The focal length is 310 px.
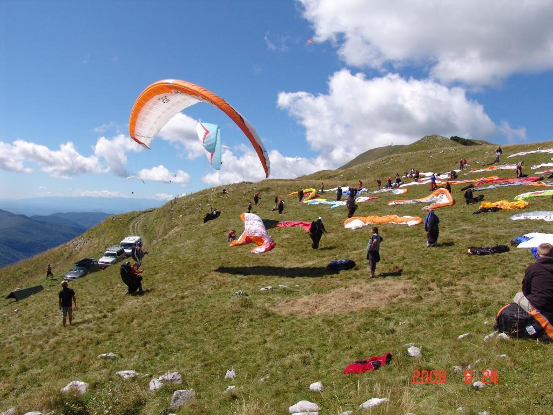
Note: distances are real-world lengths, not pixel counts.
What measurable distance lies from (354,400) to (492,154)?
56.8 m

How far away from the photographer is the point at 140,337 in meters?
10.6

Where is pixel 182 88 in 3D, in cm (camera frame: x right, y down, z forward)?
(-522, -656, 1731)

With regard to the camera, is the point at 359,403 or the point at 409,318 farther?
the point at 409,318

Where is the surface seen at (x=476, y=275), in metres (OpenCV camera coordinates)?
(7.01, 2.39, 10.96)

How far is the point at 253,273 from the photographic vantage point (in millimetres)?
16672

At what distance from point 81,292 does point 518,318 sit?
20433 mm

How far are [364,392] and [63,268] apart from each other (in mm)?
47320

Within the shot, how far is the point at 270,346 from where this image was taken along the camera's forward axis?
8.59m

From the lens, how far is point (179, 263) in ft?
68.7

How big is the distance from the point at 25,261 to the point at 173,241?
34.8m

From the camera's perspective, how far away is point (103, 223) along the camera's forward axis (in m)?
57.5

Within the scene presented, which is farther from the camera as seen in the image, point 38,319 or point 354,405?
point 38,319

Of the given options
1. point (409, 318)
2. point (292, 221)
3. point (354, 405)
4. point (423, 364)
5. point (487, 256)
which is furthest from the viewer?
point (292, 221)

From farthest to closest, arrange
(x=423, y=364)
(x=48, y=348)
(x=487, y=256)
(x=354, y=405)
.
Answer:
1. (x=487, y=256)
2. (x=48, y=348)
3. (x=423, y=364)
4. (x=354, y=405)

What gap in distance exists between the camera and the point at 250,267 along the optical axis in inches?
703

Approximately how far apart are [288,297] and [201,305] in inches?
141

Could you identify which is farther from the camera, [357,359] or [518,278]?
[518,278]

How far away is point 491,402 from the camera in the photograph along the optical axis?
4.49 metres

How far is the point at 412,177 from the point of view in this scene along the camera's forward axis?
45.7 meters

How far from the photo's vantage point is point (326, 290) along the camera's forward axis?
12.6 metres

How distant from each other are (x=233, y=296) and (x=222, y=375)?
5.53 m

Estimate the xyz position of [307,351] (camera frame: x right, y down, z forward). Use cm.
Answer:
(78, 368, 798)
